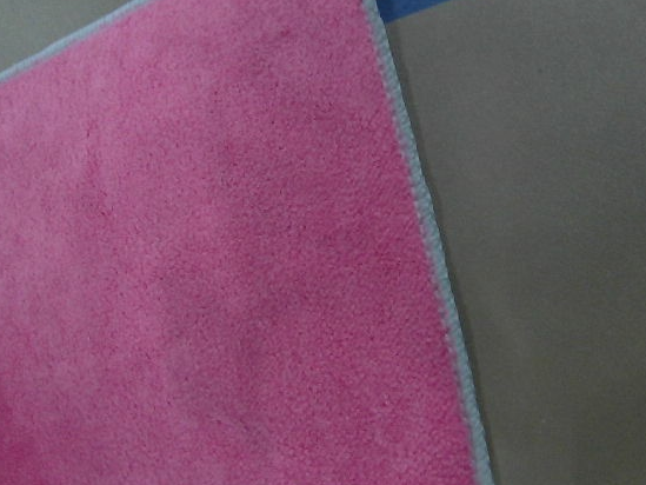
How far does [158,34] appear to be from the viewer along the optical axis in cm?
22.4

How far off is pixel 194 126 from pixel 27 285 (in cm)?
11.5

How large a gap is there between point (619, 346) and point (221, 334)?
13.4 centimetres

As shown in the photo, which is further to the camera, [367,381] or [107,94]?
[107,94]

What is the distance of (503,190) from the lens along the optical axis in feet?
0.55

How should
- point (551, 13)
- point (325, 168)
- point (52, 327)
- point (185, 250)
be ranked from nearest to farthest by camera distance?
point (551, 13) → point (325, 168) → point (185, 250) → point (52, 327)

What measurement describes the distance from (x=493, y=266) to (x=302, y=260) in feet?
0.21

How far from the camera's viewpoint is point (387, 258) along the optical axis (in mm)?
182

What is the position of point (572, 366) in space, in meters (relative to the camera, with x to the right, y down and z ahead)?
(0.073, 0.037, 0.160)

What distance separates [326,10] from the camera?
0.19 metres

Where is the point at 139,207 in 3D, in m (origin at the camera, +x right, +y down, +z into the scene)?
(-0.076, -0.015, 0.226)

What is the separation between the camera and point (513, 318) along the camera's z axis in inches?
6.57

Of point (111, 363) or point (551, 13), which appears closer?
point (551, 13)

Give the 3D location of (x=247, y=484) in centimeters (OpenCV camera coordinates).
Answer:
(-2.8, 8.8, 20.0)

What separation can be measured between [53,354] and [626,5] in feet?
0.84

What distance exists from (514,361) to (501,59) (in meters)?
0.09

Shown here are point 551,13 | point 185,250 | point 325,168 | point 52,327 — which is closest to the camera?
point 551,13

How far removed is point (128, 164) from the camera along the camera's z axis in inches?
9.03

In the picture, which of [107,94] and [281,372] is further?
[107,94]

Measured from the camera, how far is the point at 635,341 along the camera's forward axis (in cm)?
15.3

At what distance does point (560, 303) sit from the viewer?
0.530 ft

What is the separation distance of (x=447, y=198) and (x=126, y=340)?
143 mm

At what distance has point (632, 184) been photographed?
154 millimetres
